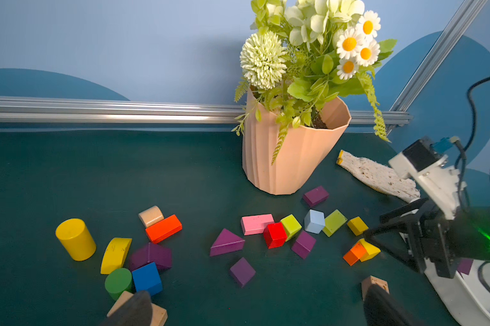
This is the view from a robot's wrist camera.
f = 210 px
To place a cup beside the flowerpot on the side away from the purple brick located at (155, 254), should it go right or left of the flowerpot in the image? right
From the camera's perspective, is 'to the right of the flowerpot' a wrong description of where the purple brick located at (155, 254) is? yes
